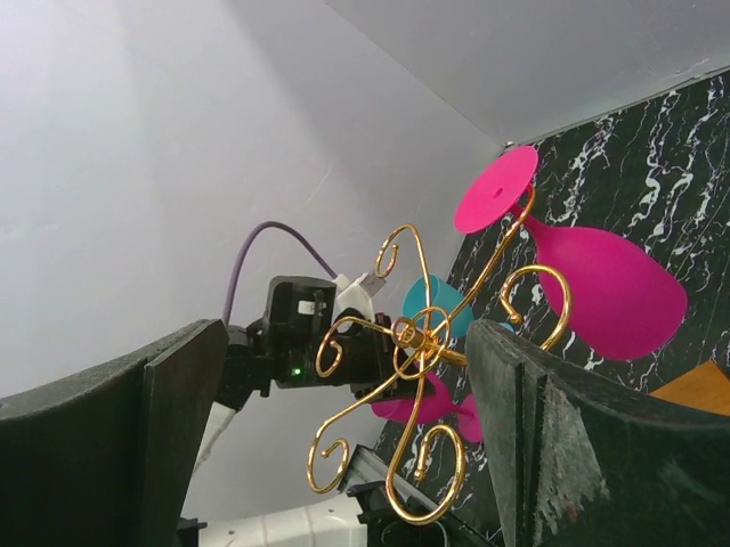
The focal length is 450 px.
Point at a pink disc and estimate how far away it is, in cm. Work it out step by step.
Pixel: (497, 188)
Endpoints: (457, 230), (535, 152)
Apparent size = √((535 − 457)² + (230 − 152)²) = 110 px
True size ≈ 7.3 cm
Depth = focal length × true size ÷ apparent size = 450 × 7.3 ÷ 110 = 29.9 cm
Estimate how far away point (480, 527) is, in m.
0.582
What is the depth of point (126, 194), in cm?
72.6
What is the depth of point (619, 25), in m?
0.655
